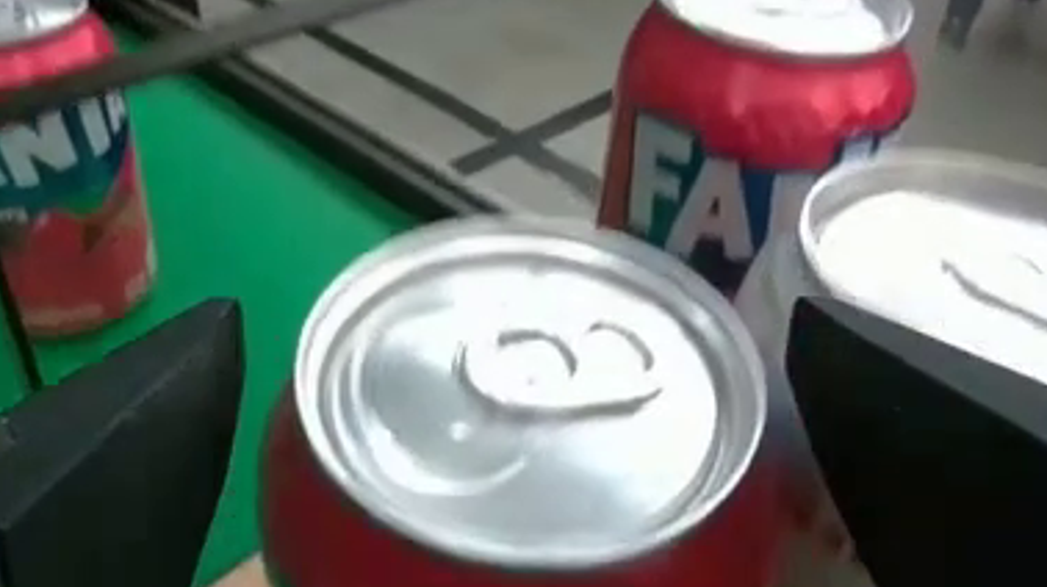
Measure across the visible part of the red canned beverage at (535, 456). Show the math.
True span ≈ 5.0 cm
Edge pixels: (264, 456), (752, 456)
Apparent span = 752 − 264 = 488 px
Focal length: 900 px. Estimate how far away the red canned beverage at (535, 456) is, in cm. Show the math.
Distance = focal length × true span / apparent span = 900 × 5.0 / 488 = 9.2 cm
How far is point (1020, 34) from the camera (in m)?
2.424
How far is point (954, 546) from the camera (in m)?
0.078
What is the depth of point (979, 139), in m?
1.980
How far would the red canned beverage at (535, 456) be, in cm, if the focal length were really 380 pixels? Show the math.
Distance = focal length × true span / apparent span = 380 × 5.0 / 488 = 3.9 cm
